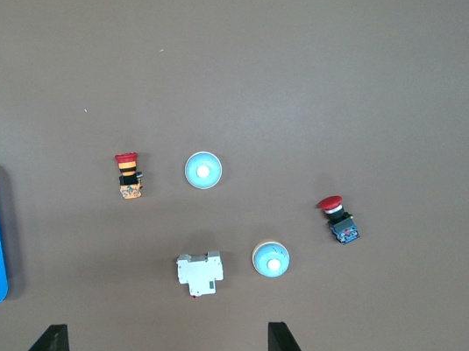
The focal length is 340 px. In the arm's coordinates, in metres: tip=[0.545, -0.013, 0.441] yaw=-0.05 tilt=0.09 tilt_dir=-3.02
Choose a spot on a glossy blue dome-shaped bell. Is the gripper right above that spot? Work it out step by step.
Glossy blue dome-shaped bell: pixel (202, 169)
Where the gripper would land: (204, 206)
Offset right in the picture ~ -0.001 m
Offset up in the picture ~ 0.067 m
Picture right, in the arm's axes = (cos(yaw), sin(yaw)) = (cos(-0.05), sin(-0.05)) = (0.999, -0.050)
Picture up, in the arm's axes = (-sin(yaw), cos(yaw)) = (0.050, 0.999)
Move = offset right * picture right + offset up * picture up = -0.001 * (0.999, -0.050) + 0.067 * (0.050, 0.999) = (0.002, 0.067) m
Goal = tip + move = (0.545, -0.013) + (0.002, 0.067) = (0.547, 0.054) m
Length of the move = sqrt(0.002**2 + 0.067**2) = 0.067 m
Lined up (within 0.02 m)? 0.067 >= 0.02, so no
